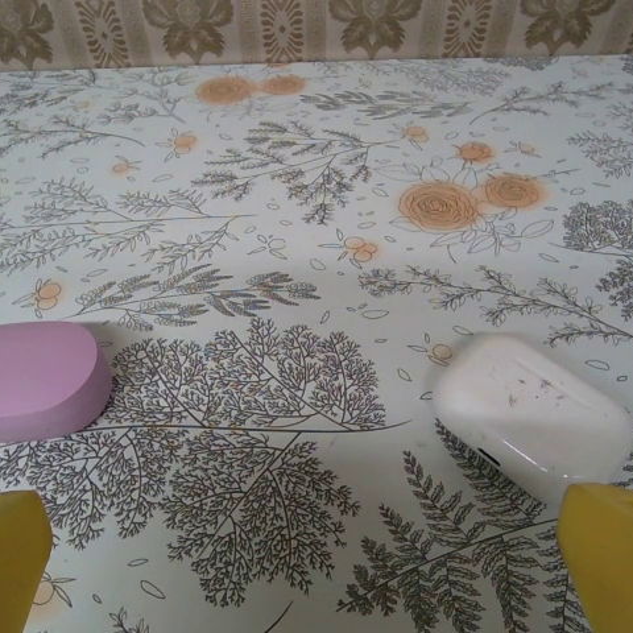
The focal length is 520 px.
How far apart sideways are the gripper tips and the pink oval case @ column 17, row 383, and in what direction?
Left 9.6cm
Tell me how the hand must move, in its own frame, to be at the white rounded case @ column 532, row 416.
Right 7.4cm; down 2.7cm; forward 6.5cm
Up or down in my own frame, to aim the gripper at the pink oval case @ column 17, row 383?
Down
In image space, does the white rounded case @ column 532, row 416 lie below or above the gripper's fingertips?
Above
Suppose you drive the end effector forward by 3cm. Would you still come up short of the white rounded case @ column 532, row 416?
Yes
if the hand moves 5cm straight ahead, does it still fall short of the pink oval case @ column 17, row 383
Yes
